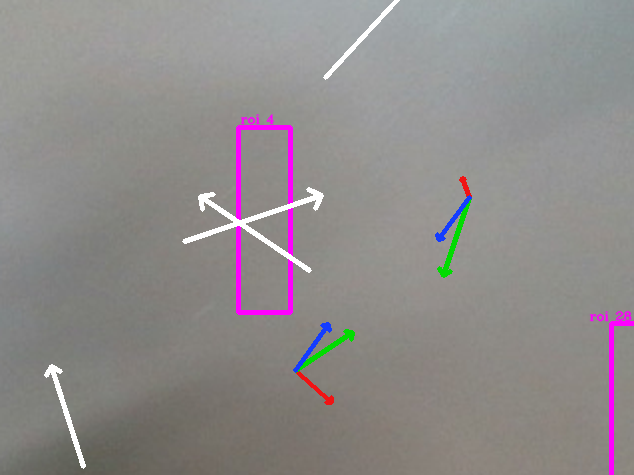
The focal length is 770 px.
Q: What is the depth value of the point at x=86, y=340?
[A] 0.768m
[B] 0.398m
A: B
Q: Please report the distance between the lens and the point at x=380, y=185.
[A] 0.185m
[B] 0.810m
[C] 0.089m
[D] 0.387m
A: D
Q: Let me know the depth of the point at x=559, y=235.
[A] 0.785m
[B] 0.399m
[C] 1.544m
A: B
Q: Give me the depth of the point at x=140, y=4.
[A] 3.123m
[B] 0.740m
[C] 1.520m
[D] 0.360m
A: D
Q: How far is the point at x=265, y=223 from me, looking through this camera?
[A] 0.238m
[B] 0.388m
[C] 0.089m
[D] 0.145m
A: B
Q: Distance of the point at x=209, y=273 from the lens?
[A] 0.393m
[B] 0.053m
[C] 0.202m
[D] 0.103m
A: A
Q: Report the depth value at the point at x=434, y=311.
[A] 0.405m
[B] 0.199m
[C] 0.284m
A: A
